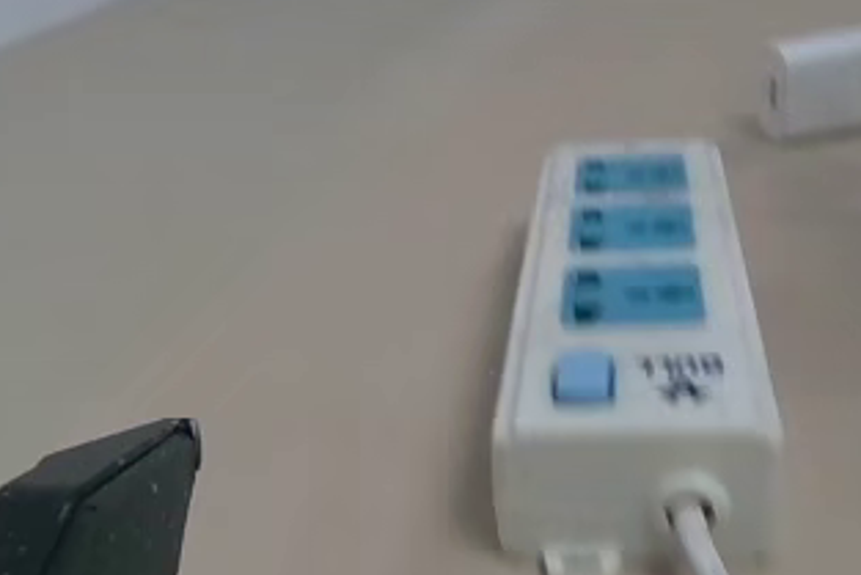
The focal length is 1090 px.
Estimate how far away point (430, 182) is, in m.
0.426
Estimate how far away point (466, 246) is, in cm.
37.0
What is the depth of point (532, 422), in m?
0.210
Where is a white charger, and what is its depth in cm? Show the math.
Location: (829, 78)
Opposite edges: (818, 34), (832, 132)
Apparent size = sqrt((832 - 818)^2 + (132 - 34)^2) = 99 px
Actual size ≈ 3.8 cm
Distance from the camera = focal length * actual size / apparent size = 1090 * 3.8 / 99 = 41.8 cm
